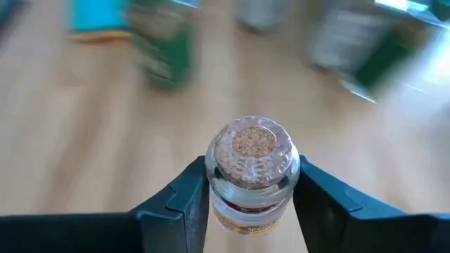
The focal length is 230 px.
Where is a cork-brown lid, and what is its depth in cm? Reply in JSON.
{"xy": [254, 143], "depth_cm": 8.8}
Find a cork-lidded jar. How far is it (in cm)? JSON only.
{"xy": [252, 161], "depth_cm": 8.3}
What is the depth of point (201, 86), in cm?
23.7
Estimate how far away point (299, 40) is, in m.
0.285
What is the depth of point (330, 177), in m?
0.081
